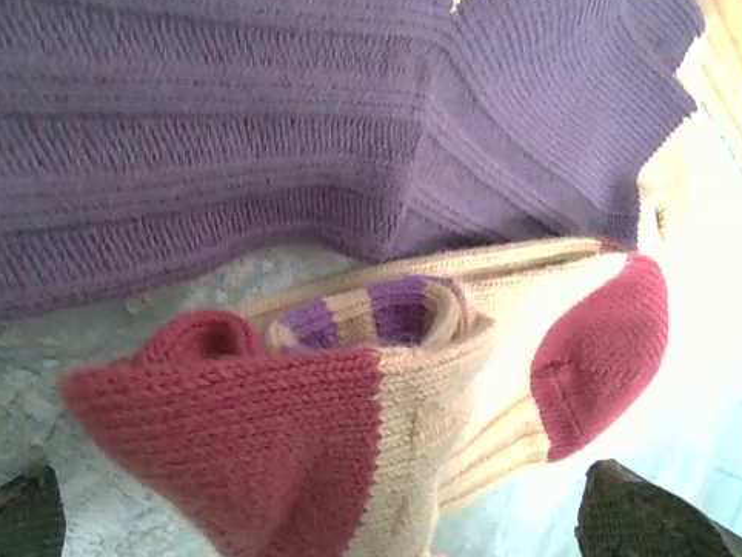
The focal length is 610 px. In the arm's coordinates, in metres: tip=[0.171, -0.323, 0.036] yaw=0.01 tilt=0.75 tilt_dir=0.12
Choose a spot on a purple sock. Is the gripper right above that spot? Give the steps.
Purple sock: pixel (130, 102)
Spot straight below the gripper: (320, 496)
Error right in the image ≈ -0.012 m
Error up in the image ≈ 0.059 m
Image right, in the arm's axes = (cos(yaw), sin(yaw)) = (cos(0.01), sin(0.01)) = (1.000, 0.010)
Image up, in the arm's axes = (-sin(yaw), cos(yaw)) = (-0.010, 1.000)
Move = error right × image right + error up × image up = -0.012 × (1.000, 0.010) + 0.059 × (-0.010, 1.000) = (-0.013, 0.059) m
New position = tip + move = (0.171, -0.323) + (-0.013, 0.059) = (0.158, -0.264) m
Distance to move = √((-0.013)² + 0.059²) = 0.060 m
Lined up (within 0.02 m)? 0.060 ≥ 0.02, so no
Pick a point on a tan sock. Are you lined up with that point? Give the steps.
Tan sock: pixel (330, 440)
Spot straight below the gripper: (320, 496)
Error right in the image ≈ -0.004 m
Error up in the image ≈ 0.016 m
Image right, in the arm's axes = (cos(yaw), sin(yaw)) = (cos(0.01), sin(0.01)) = (1.000, 0.010)
Image up, in the arm's axes = (-sin(yaw), cos(yaw)) = (-0.010, 1.000)
Move = error right × image right + error up × image up = -0.004 × (1.000, 0.010) + 0.016 × (-0.010, 1.000) = (-0.004, 0.016) m
New position = tip + move = (0.171, -0.323) + (-0.004, 0.016) = (0.167, -0.307) m
Distance to move = √((-0.004)² + 0.016²) = 0.016 m
Lined up (within 0.02 m)? 0.016 < 0.02, so yes
